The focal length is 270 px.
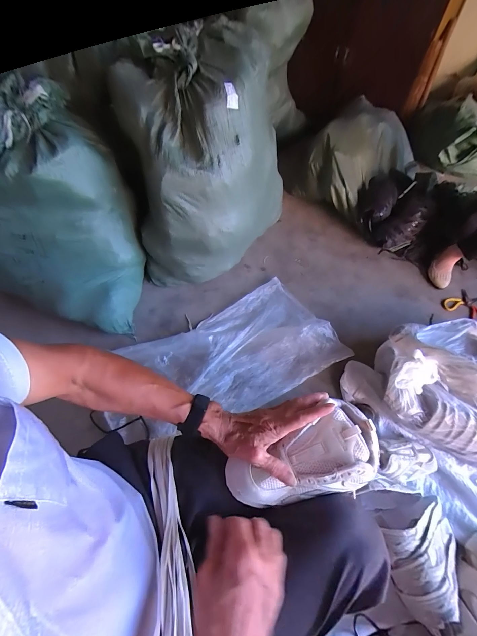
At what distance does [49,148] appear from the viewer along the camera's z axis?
2.545ft

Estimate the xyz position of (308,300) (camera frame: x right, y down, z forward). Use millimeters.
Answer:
(330, -83, 1265)

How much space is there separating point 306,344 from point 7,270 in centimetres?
113.2

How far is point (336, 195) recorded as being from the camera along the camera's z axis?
134.8cm

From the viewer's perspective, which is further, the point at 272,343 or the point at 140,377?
the point at 272,343

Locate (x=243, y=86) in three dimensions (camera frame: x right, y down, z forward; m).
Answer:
(0.013, -0.624, 0.725)

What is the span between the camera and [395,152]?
1518 millimetres

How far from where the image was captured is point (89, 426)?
2.481ft

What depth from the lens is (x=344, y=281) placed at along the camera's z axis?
1.249m

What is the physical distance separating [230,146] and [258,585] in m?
0.945

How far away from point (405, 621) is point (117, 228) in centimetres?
138.9

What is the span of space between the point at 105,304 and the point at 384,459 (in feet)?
3.475

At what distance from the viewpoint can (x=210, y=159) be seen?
794mm

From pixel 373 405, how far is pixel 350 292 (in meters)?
0.520

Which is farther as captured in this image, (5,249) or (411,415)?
(5,249)

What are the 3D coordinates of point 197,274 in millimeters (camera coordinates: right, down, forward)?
(-171, -181, 1116)

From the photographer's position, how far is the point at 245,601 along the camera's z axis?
0.248 metres

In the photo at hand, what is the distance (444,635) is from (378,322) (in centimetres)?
94.0

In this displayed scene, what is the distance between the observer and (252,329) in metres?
1.064

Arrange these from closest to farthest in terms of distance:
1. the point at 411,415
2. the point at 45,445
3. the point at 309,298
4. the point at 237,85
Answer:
the point at 45,445
the point at 237,85
the point at 411,415
the point at 309,298

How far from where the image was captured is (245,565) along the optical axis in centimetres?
26.5

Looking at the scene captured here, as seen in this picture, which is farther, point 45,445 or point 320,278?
point 320,278

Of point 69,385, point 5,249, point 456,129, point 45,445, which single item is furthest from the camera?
point 456,129
